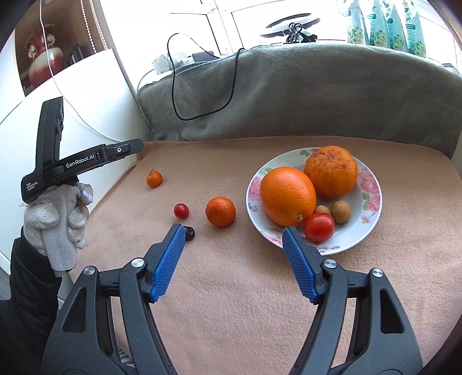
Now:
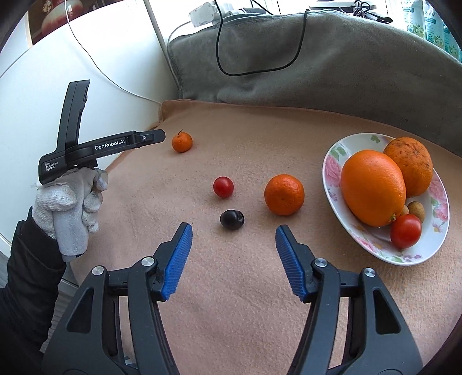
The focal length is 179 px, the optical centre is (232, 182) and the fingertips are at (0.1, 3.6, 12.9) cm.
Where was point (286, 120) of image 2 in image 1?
[233, 150]
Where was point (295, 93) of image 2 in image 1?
[237, 127]
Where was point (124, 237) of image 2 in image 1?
[114, 254]
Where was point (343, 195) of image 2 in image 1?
[262, 206]
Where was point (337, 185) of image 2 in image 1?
[261, 199]
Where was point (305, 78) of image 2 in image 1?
[242, 113]
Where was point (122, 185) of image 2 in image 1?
[110, 218]
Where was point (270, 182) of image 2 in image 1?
[208, 203]
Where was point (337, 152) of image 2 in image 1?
[265, 172]
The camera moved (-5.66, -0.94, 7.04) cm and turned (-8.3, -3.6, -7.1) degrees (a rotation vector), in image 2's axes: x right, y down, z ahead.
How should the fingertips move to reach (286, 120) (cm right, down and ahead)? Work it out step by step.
In image 1: (233, 150)
Lens distortion: too large to triangulate
Depth ≈ 28.9 cm
Right of the camera ≈ 9.6 cm
Down from the camera ≈ -10.9 cm
From the fingertips = (right, down, depth) - fingertips = (9.6, -10.9, 28.9) - (0.1, 3.6, 12.9) = (9.5, -14.5, 16.0) cm
Between the fingers? no
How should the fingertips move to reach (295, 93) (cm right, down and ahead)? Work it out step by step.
In image 1: (237, 127)
Lens distortion: too large to triangulate
Depth ≈ 25.7 cm
Right of the camera ≈ 10.5 cm
Down from the camera ≈ -14.8 cm
From the fingertips = (right, down, depth) - fingertips = (10.5, -14.8, 25.7) - (0.1, 3.6, 12.9) = (10.4, -18.4, 12.8) cm
Between the fingers? no
